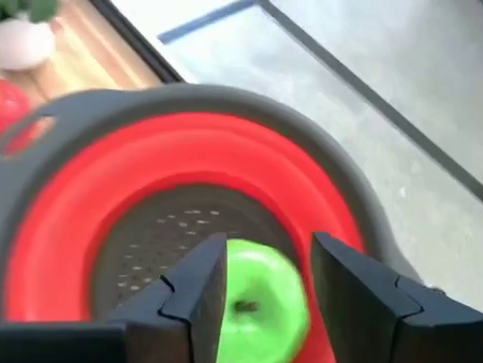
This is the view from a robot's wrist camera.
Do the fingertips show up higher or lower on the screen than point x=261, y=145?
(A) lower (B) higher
(A) lower
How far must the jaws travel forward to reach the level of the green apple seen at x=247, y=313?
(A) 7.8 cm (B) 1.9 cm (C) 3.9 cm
(C) 3.9 cm
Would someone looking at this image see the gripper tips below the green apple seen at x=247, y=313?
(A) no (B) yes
(A) no
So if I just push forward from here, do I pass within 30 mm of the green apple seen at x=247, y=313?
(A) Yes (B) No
(B) No
